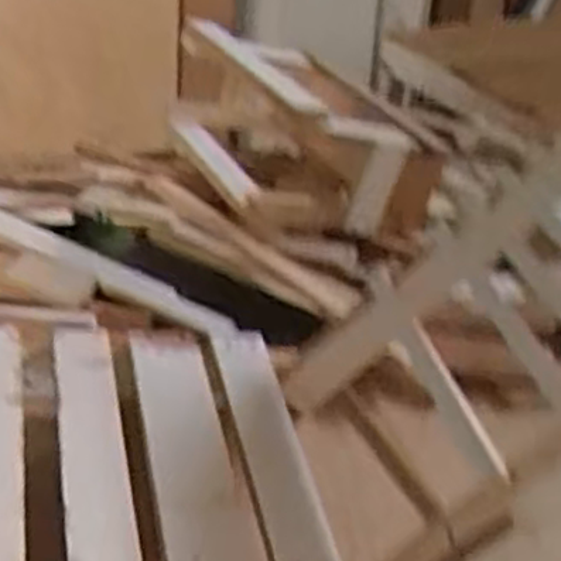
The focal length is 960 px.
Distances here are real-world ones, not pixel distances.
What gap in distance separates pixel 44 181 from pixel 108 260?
0.835 ft

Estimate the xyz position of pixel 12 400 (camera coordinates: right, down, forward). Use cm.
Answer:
(-21.6, 9.6, 75.9)

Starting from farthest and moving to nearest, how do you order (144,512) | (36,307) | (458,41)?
(458,41) > (36,307) > (144,512)

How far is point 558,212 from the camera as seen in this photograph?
820 mm

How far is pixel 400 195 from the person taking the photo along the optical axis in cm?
119.3

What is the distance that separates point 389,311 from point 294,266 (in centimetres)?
23.7

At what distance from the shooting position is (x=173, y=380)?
2.758 ft

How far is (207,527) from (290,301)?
0.397 metres

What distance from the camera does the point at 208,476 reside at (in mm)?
744

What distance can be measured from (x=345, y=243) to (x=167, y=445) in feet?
1.457

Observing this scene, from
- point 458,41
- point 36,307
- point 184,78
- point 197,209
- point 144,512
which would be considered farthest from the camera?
point 458,41

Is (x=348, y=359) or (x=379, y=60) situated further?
(x=379, y=60)

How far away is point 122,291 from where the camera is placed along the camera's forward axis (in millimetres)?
1034

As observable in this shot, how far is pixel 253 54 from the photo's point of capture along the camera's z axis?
1326mm

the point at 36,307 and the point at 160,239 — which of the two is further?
the point at 160,239

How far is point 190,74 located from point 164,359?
565 mm

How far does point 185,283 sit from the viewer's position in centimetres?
112.3

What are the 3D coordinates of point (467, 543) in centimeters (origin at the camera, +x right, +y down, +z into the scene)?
(12.9, 18.2, 66.8)

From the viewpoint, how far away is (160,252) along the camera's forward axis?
1146 mm

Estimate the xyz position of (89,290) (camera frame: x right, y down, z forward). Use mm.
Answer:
(-207, 10, 1037)

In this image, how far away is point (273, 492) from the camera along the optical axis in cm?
84.1

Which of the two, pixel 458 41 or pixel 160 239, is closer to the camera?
pixel 160 239

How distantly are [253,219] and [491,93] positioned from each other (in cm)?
141.0
